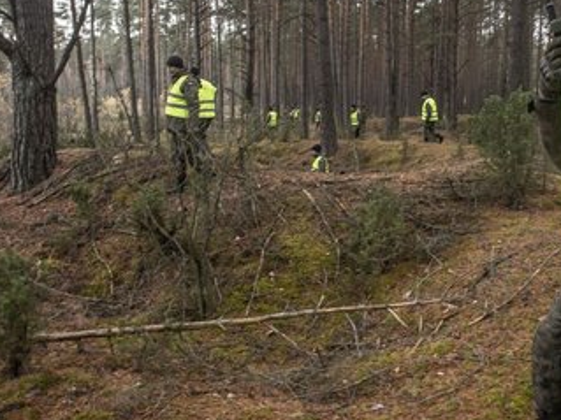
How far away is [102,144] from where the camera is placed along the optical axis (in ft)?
23.5

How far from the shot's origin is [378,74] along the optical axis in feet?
113

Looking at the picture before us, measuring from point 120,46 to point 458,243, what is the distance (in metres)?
53.2

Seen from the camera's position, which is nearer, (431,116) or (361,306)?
(361,306)

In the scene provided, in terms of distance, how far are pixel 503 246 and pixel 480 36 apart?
42.6 meters

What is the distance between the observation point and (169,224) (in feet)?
14.6

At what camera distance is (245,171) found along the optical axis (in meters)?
5.56

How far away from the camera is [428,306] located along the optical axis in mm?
4068

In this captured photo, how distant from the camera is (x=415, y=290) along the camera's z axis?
14.4ft

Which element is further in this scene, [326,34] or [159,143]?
[326,34]

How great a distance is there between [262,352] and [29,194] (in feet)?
17.6

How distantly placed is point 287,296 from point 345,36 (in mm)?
18989

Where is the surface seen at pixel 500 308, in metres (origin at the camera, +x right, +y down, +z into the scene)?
(1.78, 0.79, 3.67)

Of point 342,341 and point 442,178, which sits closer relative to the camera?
point 342,341

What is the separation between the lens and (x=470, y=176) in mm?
6483

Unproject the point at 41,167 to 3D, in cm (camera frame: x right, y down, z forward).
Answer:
(-357, -68, 805)

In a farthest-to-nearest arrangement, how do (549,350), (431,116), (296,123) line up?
1. (296,123)
2. (431,116)
3. (549,350)

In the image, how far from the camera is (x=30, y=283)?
3.17m

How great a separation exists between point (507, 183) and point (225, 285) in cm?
379

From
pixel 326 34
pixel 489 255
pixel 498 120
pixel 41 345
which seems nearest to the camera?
pixel 41 345

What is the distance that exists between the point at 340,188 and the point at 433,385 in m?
3.55

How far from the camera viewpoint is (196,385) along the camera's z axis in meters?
3.22

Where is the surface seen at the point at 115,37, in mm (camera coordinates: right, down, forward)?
(-22853, -24781, 72023)
